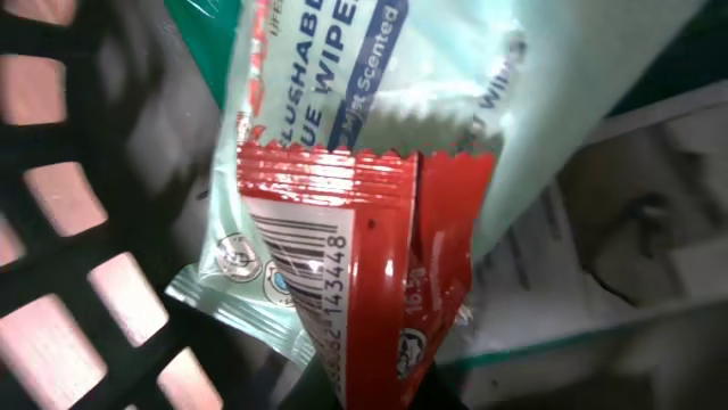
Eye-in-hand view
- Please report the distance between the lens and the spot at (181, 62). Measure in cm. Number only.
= 10.1
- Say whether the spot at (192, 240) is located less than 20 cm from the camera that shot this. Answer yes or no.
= yes
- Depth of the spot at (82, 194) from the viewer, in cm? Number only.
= 9.9
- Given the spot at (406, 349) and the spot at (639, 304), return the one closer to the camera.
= spot at (406, 349)
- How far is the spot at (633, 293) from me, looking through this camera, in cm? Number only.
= 10.2
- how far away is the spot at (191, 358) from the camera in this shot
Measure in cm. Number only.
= 11.5
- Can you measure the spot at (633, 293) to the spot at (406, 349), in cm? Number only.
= 7.9
